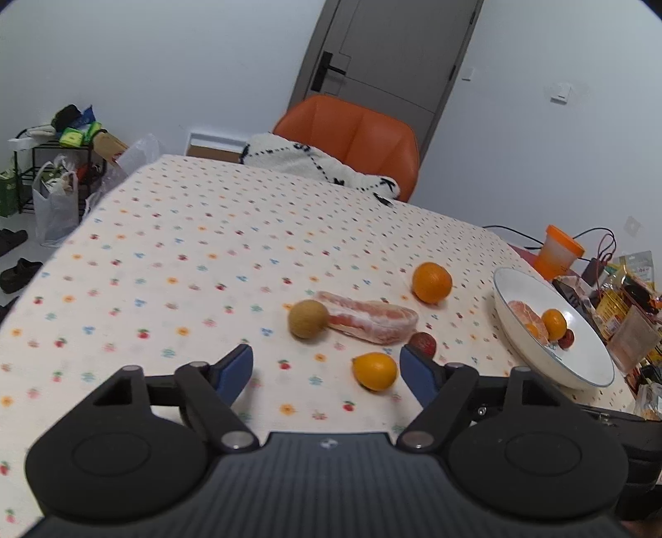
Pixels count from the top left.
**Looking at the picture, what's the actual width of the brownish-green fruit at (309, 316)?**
3 cm

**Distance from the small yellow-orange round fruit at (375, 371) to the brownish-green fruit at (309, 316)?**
5 cm

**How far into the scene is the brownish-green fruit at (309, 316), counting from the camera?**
19 cm

